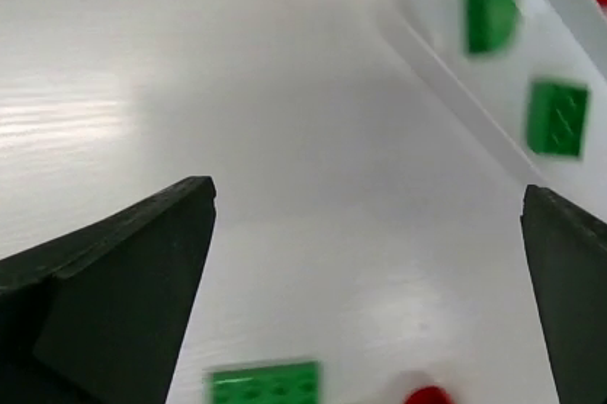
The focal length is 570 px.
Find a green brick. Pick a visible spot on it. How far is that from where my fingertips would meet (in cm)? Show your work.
Where the fingertips would meet: pixel (364, 195), depth ≈ 14.9 cm
Green brick: pixel (269, 396), depth ≈ 32.8 cm
Forward = object depth − fingertip depth = 32.8 − 14.9 = 17.9 cm
Right of the fingertips ≈ -6.2 cm
Down from the fingertips ≈ 13.6 cm
Distance = √(forward² + right² + down²) = √(17.9² + (-6.2)² + 13.6²) = 23.3 cm
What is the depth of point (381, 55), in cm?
34.2
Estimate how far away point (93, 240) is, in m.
0.099
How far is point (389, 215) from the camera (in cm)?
35.0
